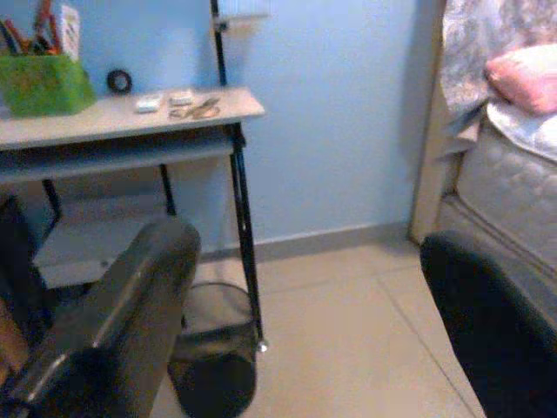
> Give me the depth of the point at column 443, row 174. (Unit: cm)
113.1 cm.
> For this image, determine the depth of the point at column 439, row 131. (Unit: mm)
1107 mm.
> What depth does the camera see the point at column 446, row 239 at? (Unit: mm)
91 mm.
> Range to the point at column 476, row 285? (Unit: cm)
7.6 cm.
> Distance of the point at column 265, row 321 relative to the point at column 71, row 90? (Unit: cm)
77.9 cm.
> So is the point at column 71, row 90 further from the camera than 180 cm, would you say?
No.
